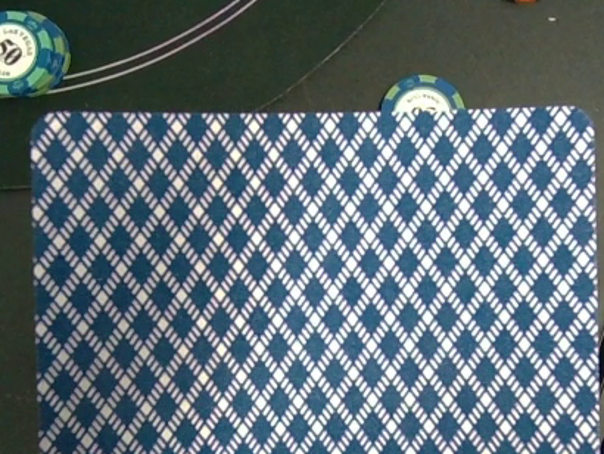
1. How far into the scene is the blue-backed playing card at (x=317, y=361), counting from the camera in centimetres? Answer in JSON.
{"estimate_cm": 6.4}
2. Straight-line distance, the blue-backed playing card at (x=317, y=361) to the spot at (x=341, y=18) in centimetres? Answer in JSON.
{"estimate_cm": 25.0}
3. What is the distance between the camera and the spot at (x=326, y=441) in centimetres? Answer in JSON.
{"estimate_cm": 6.3}
4. Please verify whether the lens is less than 11 cm from the spot at (x=554, y=90). Answer in JSON.
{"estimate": false}
5. How far off is the spot at (x=373, y=404) from whoever took this picture in centimetres? Answer in JSON.
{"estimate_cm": 6.3}
6. Compute the depth of the spot at (x=260, y=350) in camera coordinates. I need it in centimetres. Answer in JSON.
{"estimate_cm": 6.4}
7. How far from the spot at (x=260, y=350) is the spot at (x=326, y=441) in centimetres? Answer in JSON.
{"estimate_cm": 1.3}
